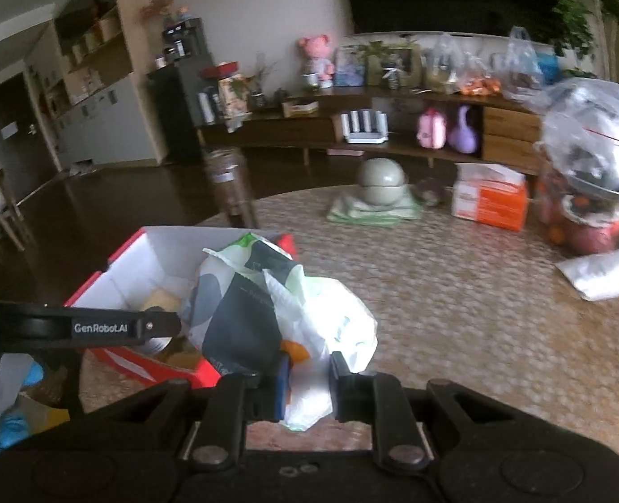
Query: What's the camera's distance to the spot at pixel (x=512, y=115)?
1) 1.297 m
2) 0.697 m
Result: 1
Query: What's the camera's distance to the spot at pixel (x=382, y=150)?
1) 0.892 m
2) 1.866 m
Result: 2
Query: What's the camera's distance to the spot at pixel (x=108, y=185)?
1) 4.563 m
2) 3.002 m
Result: 2
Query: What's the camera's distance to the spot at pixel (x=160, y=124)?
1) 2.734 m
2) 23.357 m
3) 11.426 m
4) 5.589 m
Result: 1
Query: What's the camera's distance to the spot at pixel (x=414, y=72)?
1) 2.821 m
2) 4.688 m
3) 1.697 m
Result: 3
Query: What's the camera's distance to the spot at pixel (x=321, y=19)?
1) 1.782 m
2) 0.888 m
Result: 1
